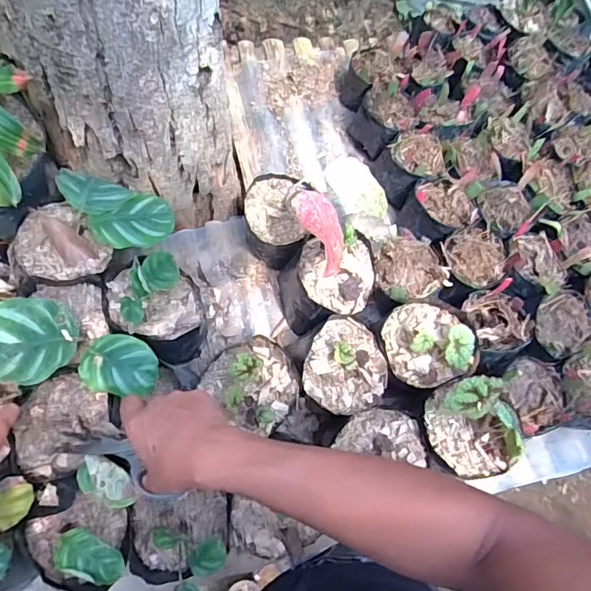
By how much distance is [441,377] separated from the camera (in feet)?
2.15

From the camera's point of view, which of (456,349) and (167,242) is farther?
(167,242)

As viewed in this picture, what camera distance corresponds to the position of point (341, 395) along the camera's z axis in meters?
0.64

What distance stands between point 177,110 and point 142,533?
52.4 centimetres

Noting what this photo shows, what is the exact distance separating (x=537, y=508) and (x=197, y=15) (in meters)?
1.53

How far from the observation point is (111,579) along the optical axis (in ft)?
1.69

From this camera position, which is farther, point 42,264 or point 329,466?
point 42,264

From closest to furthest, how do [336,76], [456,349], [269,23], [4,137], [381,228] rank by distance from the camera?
[4,137] < [456,349] < [381,228] < [336,76] < [269,23]

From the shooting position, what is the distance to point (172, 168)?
68.5 centimetres

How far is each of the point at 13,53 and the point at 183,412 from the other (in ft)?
1.53

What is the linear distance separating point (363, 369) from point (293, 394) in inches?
4.12

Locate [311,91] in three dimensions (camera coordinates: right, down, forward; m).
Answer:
(0.032, -0.417, 0.987)

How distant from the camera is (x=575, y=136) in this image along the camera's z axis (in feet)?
2.98

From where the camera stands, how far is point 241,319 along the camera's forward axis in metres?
0.78

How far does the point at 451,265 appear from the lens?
29.73 inches

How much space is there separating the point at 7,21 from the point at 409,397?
0.68 m

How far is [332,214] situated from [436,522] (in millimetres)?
385

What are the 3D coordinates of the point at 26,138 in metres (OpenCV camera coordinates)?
(-0.319, -0.186, 0.570)

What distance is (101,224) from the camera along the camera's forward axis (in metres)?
0.65

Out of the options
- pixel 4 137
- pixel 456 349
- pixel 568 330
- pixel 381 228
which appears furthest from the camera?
pixel 381 228

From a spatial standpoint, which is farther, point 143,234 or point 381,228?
point 381,228

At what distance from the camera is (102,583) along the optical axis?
513 mm

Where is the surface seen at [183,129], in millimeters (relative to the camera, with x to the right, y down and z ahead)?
(-149, -220, 640)
